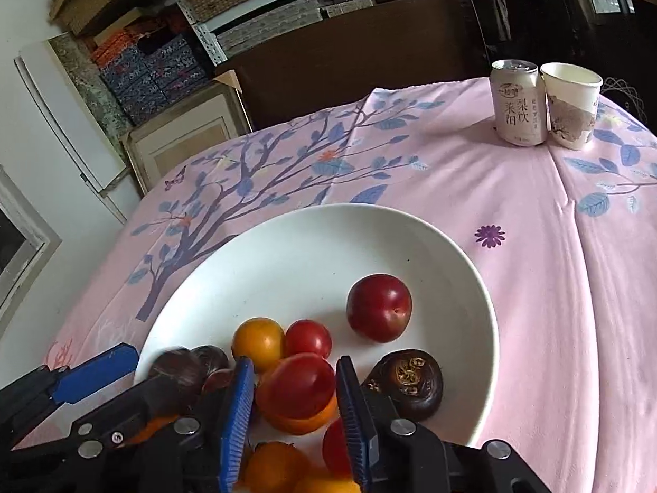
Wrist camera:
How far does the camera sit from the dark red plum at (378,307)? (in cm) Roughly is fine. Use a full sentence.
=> Looking through the camera, the dark red plum at (378,307) is about 18 cm away.
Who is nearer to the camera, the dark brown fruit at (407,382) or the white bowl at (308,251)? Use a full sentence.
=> Of the dark brown fruit at (407,382) and the white bowl at (308,251), the one in front from the camera's view is the dark brown fruit.
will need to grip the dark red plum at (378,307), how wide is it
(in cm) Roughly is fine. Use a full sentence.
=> Width-wise, the dark red plum at (378,307) comes in at 4 cm.
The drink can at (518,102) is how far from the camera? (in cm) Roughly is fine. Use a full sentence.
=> The distance between the lens and the drink can at (518,102) is 24 cm.
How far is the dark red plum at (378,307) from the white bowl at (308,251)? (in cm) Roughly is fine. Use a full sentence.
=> The estimated distance from the white bowl at (308,251) to the dark red plum at (378,307) is 11 cm.
